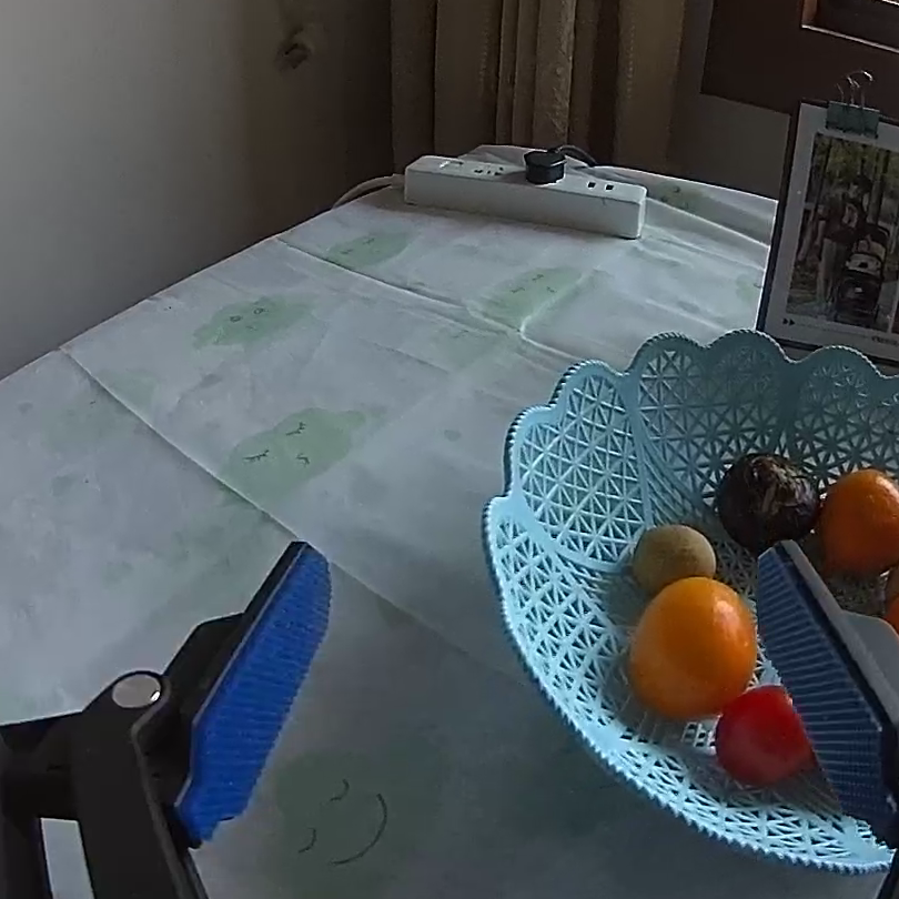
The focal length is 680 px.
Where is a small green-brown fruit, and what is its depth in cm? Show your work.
Location: (673, 554)
Opposite edges: (631, 570), (710, 542)
Size in the image = √((710 - 631)² + (570 - 542)²) = 84 px
Real size ≈ 2.8 cm
Depth = focal length · real size / size in the image = 680 · 2.8 / 84 = 22.7 cm
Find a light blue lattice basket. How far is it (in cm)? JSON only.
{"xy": [578, 458], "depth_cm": 23.6}
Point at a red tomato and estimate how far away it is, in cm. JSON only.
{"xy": [761, 734], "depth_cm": 15.4}
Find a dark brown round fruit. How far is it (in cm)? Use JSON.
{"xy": [767, 498], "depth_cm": 23.5}
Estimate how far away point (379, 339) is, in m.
0.352
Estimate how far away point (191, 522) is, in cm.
23.4
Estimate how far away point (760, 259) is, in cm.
48.6
